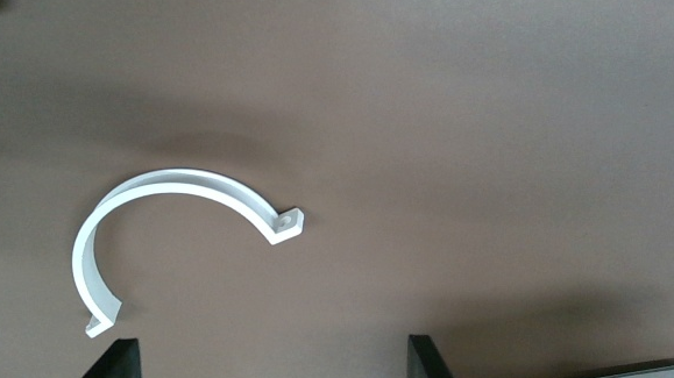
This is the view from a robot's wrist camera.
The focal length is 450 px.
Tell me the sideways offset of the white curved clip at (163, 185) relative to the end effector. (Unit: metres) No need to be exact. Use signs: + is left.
+0.09
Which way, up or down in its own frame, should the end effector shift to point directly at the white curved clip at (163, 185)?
up
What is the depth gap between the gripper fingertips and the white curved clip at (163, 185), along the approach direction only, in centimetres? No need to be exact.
14
